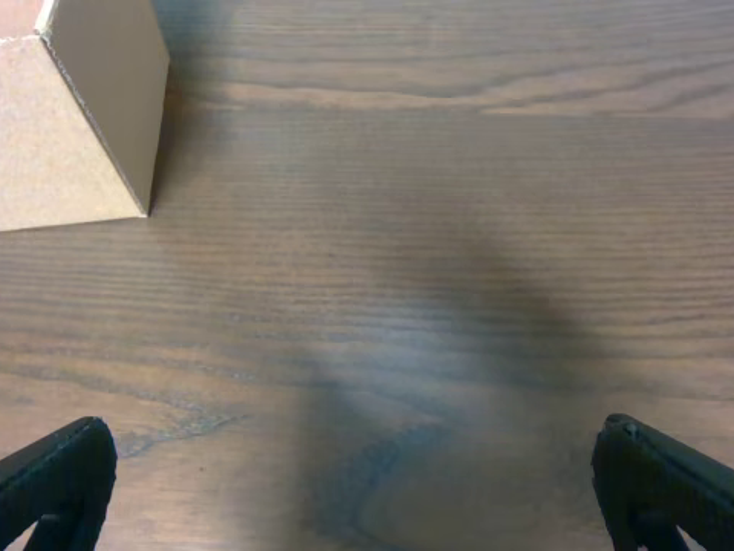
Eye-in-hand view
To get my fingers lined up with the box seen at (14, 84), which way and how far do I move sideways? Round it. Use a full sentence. The left/right displacement of the box seen at (14, 84) relative to the tool tip is 12 cm left.
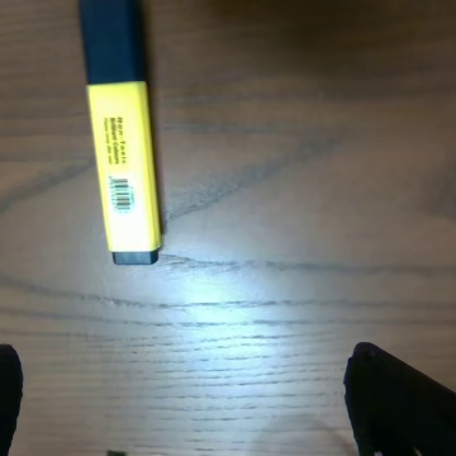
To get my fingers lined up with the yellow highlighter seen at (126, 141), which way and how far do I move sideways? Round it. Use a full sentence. The left/right displacement of the yellow highlighter seen at (126, 141) relative to the tool tip is 2 cm left.
